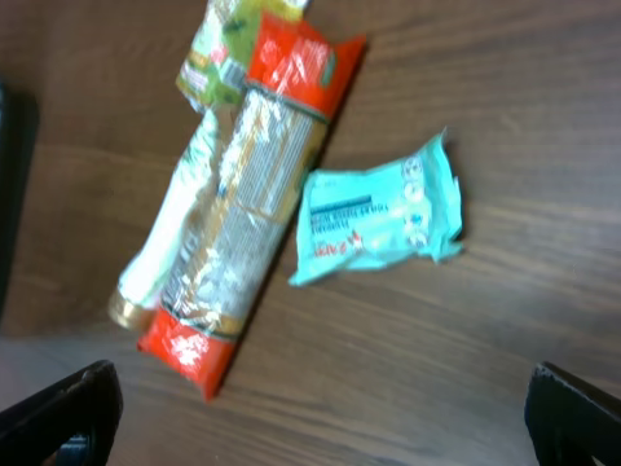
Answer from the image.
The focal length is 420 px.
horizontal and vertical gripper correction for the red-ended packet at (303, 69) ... Left 0.01 m, up 0.05 m
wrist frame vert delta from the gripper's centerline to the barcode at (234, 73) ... Up 0.05 m
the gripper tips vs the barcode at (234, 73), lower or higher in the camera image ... Lower
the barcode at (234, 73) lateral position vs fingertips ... Left 0.07 m
